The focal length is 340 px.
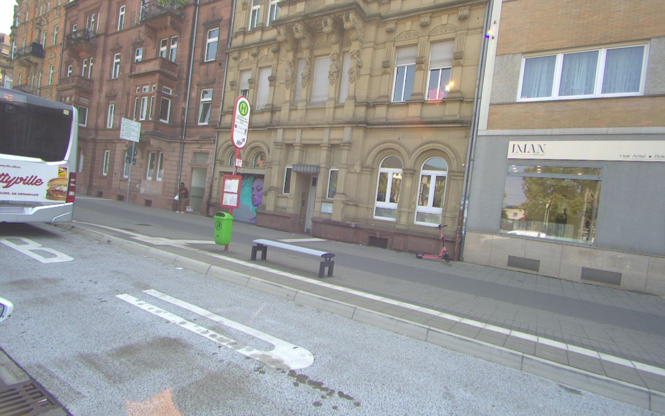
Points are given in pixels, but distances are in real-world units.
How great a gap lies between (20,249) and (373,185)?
36.2ft

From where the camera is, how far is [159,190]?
2143cm

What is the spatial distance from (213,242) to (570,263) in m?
10.7

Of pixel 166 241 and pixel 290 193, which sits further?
pixel 290 193

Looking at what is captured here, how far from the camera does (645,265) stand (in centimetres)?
954

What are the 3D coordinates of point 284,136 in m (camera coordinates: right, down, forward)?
(-2.35, -3.71, 16.25)

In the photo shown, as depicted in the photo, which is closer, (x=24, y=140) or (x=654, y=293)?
(x=24, y=140)

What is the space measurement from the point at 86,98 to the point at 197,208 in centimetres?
1467

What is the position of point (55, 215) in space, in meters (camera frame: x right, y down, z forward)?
(-6.31, -0.05, 7.76)

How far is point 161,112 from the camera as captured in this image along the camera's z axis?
24.0 metres

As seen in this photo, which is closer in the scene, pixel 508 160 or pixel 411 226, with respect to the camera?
pixel 508 160

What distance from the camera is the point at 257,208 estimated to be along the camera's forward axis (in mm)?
18541

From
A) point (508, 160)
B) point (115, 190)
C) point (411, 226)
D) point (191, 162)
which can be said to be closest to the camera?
point (508, 160)

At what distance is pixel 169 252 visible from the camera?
7054 millimetres

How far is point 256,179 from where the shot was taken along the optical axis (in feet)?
60.7

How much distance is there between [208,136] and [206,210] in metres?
4.04

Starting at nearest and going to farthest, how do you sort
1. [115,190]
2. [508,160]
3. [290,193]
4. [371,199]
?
[508,160] < [371,199] < [290,193] < [115,190]

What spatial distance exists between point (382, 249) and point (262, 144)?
823cm

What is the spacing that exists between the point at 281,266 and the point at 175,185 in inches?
636

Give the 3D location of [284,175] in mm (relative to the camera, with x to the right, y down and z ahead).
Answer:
(-2407, -1921, 16523)

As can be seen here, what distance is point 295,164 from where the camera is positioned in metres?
15.6

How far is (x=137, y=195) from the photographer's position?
22.5m

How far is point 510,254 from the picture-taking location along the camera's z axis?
37.1 ft
